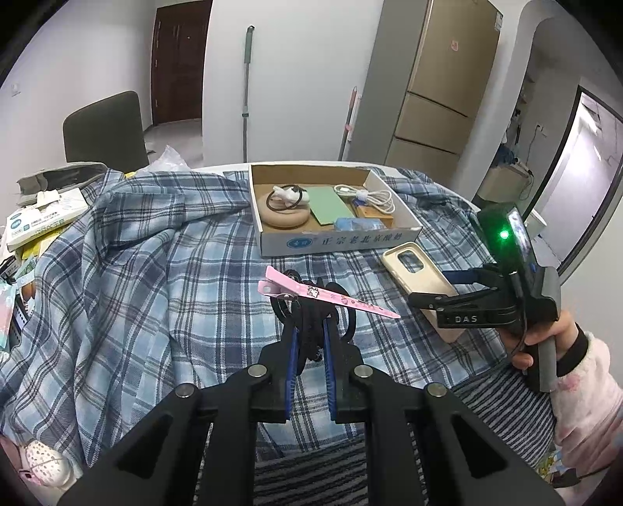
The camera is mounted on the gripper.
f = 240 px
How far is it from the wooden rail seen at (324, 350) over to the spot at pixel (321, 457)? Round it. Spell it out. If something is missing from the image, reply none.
none
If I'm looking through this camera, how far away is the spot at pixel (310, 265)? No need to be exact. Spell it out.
Two hundred ninety-five millimetres.
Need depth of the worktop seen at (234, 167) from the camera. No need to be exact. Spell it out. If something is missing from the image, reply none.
Four hundred fifty-three millimetres.
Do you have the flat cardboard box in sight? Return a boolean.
True
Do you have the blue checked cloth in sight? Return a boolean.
True
